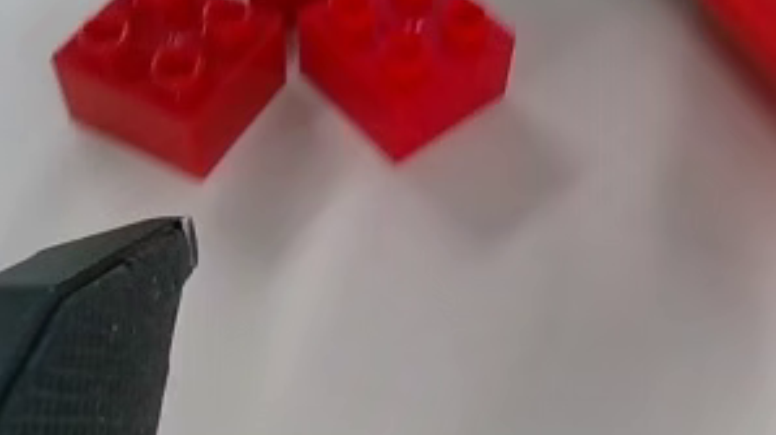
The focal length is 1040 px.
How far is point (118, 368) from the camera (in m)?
0.084
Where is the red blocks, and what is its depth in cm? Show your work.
Position in the image: (269, 27)
Opposite edges: (88, 23), (263, 108)
Span in pixels = sqrt((263 - 88)^2 + (108 - 23)^2) = 195 px
True span ≈ 3.6 cm
Distance = focal length * true span / span in pixels = 1040 * 3.6 / 195 = 19.2 cm
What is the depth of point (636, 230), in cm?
20.3
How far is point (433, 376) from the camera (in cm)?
17.9
